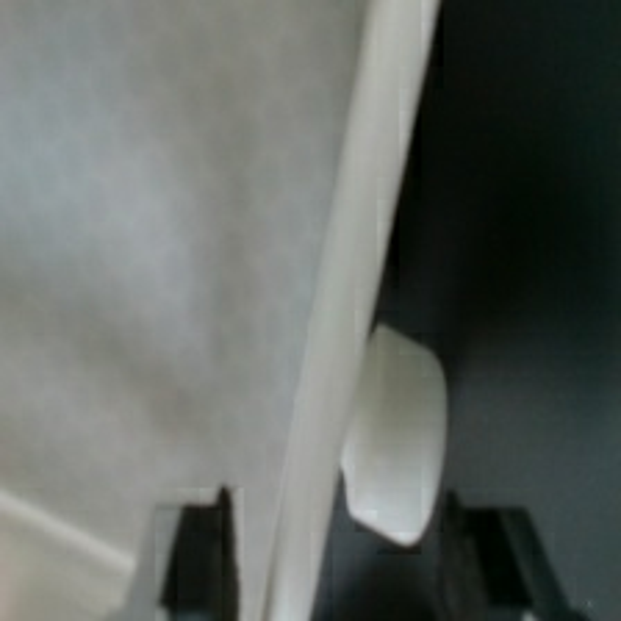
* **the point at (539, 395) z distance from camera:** 98 mm
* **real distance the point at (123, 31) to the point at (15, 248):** 38 mm
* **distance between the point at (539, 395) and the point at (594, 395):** 12 mm
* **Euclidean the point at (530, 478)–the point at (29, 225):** 117 mm
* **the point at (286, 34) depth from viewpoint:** 86 mm
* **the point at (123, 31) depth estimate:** 87 mm
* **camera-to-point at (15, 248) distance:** 96 mm
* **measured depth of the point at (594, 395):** 98 mm
